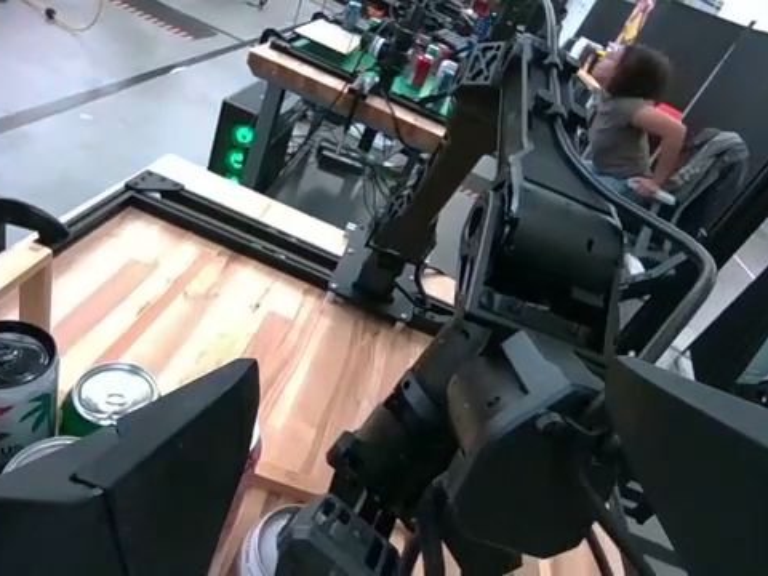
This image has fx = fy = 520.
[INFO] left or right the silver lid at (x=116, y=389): left
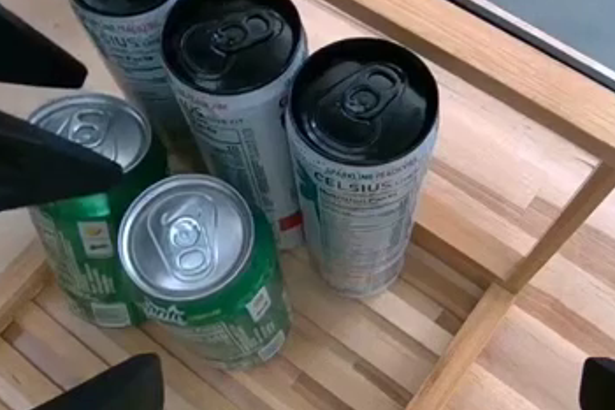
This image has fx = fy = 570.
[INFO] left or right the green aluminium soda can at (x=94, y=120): left
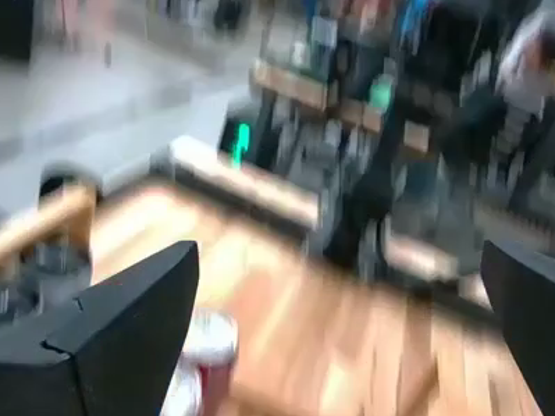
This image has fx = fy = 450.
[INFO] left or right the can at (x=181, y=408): left
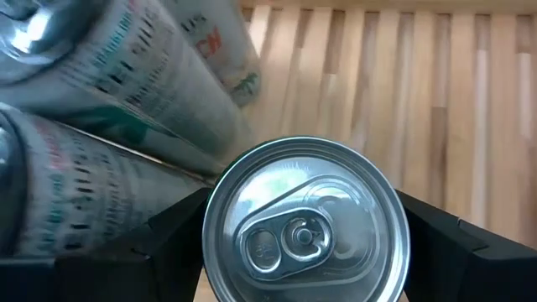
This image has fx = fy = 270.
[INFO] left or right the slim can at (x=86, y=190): left
